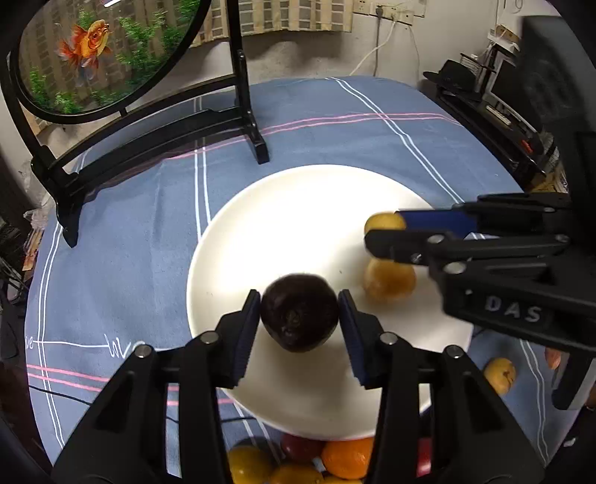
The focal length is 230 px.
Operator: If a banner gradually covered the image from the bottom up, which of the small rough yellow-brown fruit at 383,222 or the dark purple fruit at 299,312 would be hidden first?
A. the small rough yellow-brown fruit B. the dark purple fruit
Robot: B. the dark purple fruit
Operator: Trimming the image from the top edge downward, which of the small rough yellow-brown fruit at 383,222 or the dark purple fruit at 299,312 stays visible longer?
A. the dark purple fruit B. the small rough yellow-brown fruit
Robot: A. the dark purple fruit
